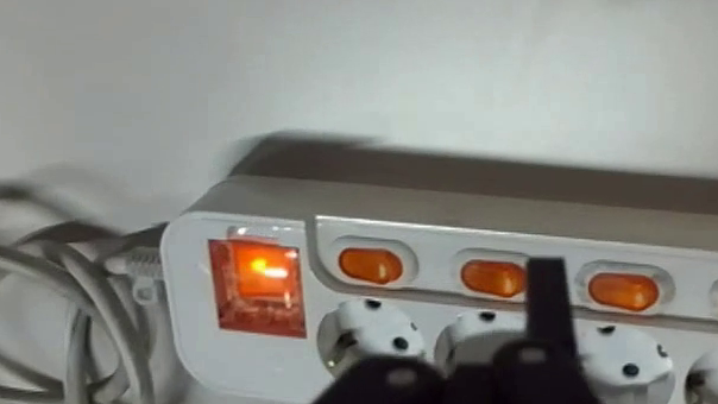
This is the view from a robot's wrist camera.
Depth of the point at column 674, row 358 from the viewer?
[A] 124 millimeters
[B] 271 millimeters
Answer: B
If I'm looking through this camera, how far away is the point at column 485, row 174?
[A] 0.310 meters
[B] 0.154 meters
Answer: A
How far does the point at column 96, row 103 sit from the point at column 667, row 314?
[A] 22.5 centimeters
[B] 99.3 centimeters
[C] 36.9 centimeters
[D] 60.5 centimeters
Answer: A
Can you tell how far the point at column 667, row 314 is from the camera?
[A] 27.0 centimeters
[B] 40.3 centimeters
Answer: A
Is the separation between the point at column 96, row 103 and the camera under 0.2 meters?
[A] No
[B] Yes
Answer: A
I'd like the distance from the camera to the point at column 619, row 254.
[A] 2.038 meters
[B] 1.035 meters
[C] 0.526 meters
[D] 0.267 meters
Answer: D
